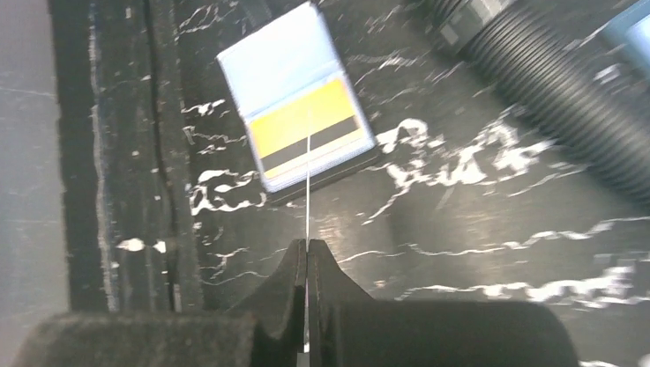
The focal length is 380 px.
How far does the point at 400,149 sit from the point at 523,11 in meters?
0.120

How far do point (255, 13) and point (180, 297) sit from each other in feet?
0.892

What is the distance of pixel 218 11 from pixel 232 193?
17.5 cm

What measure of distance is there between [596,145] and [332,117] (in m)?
0.180

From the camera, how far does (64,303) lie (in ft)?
1.238

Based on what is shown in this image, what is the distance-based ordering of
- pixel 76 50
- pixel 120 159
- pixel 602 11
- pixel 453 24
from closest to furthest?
pixel 453 24 < pixel 602 11 < pixel 120 159 < pixel 76 50

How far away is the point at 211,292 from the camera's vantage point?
33.7 cm

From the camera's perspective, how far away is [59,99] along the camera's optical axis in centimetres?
40.6

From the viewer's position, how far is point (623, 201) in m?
0.264

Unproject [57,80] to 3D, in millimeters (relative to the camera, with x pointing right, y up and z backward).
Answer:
(-291, 112, -409)

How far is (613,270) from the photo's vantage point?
261mm

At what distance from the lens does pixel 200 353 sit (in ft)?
0.100

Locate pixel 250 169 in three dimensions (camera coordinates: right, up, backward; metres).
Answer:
(-0.066, 0.012, -0.339)

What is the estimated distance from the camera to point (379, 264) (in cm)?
30.2

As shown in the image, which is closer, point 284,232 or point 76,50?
point 284,232

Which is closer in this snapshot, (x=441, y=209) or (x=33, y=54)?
(x=441, y=209)

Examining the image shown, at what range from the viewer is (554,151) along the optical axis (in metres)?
0.279

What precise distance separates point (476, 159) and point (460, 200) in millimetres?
33

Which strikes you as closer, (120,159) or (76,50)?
(120,159)

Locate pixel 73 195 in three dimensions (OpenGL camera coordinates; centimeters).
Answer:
(-26.2, -1.3, -38.7)

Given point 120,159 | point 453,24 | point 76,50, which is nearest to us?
point 453,24

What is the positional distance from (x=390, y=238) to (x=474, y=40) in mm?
153

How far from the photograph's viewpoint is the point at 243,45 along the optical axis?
0.342m
